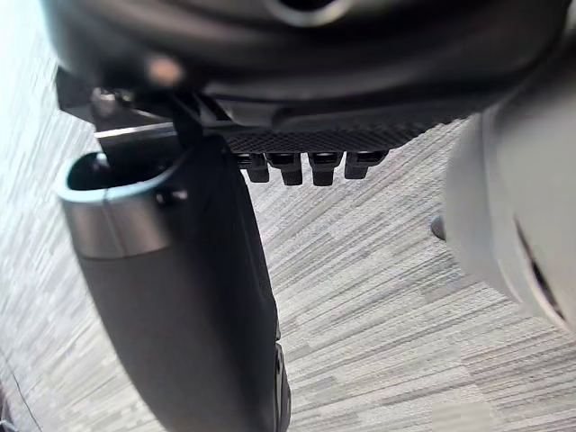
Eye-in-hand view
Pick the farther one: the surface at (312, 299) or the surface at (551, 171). the surface at (312, 299)
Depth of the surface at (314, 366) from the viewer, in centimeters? about 77.8 centimetres
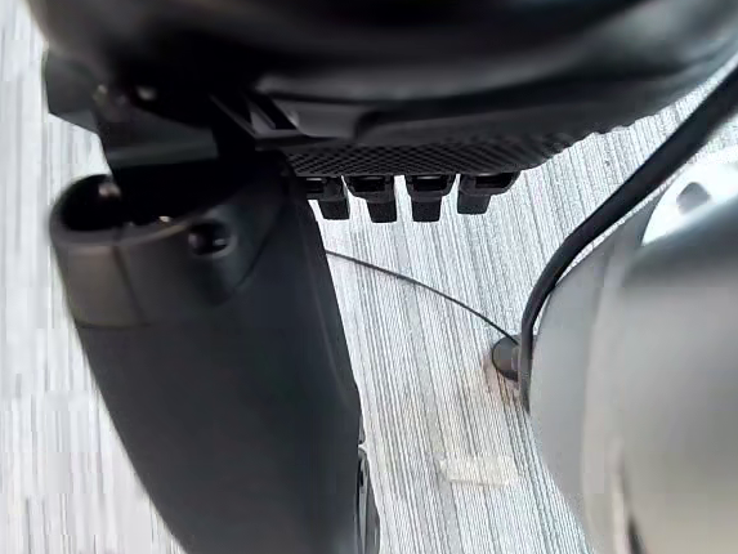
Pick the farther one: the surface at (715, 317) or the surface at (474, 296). the surface at (474, 296)
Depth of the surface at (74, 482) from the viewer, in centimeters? about 72.7 centimetres
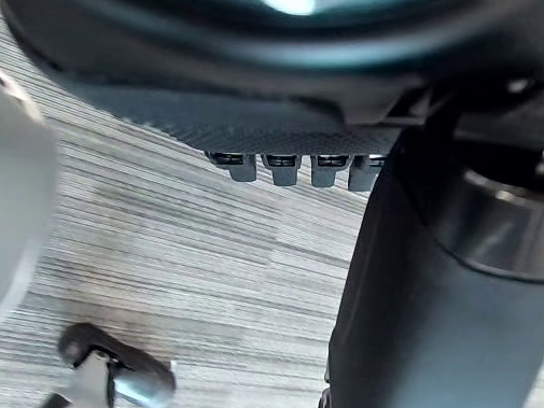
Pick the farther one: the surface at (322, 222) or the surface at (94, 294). the surface at (322, 222)
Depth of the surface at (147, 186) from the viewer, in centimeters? about 57.4 centimetres
